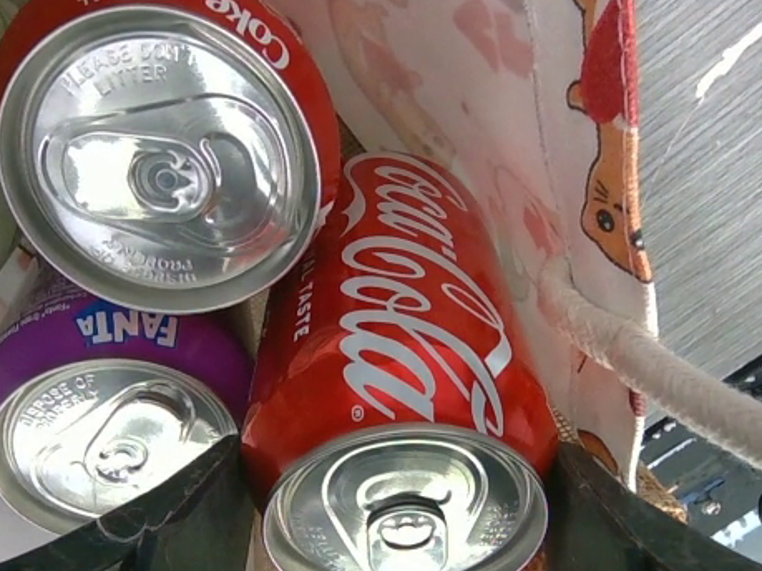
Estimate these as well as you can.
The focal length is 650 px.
which closer to hand, the purple can at <102, 395> or the cola can at <400, 437> - The cola can.
